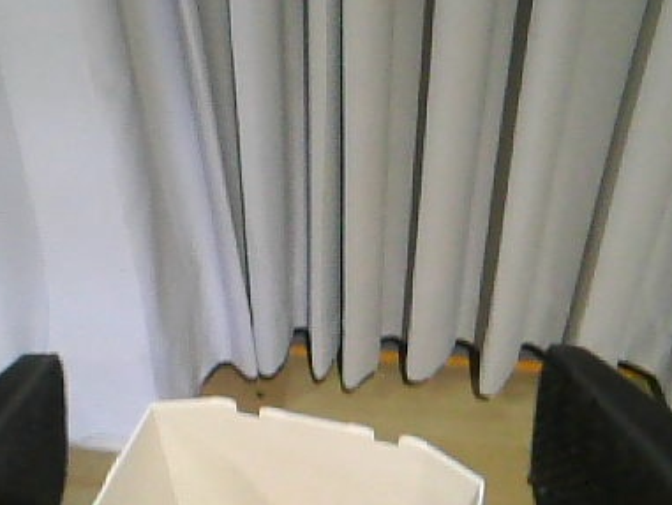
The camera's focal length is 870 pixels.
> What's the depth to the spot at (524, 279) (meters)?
It's about 1.249 meters away.
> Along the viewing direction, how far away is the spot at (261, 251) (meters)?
1.245 meters.
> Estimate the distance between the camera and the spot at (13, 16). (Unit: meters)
The camera is 0.946 meters from the spot at (13, 16).
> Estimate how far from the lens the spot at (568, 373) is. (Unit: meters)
Maybe 0.111 meters.
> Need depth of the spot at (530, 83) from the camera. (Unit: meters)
1.042 meters or so.
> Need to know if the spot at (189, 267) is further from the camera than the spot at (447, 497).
Yes.
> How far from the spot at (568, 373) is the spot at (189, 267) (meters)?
My estimate is 1.151 meters.
